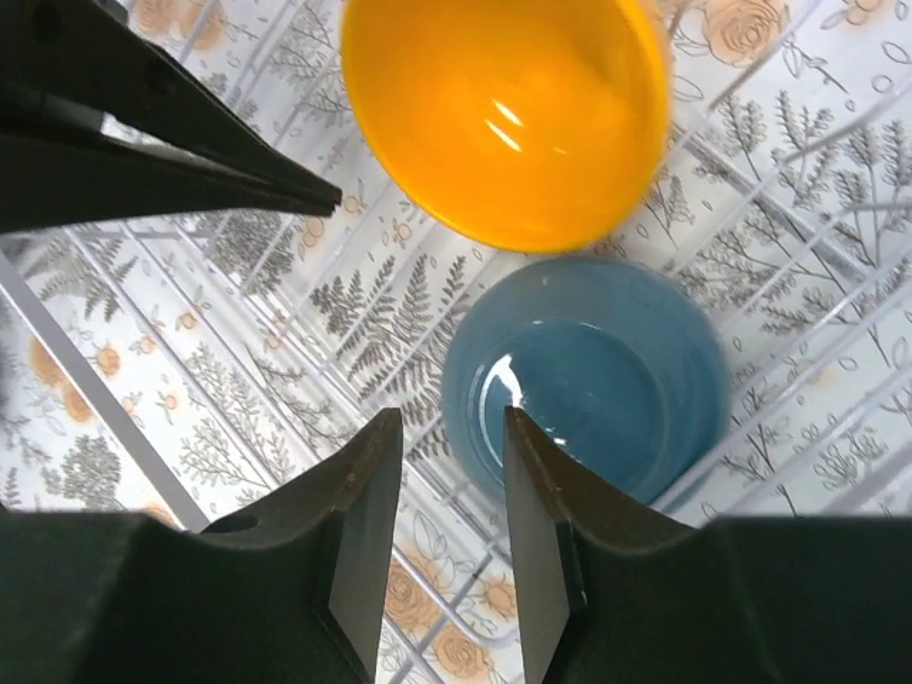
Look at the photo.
Operator: Is the arm lined up on the plain blue bowl seen at 587,342, give or take 32 millimetres? Yes or no?
Robot: No
Operator: Could you estimate how far the yellow bowl seen at 515,114 is from the fingertips of the gripper?
Robot: Roughly 124 millimetres
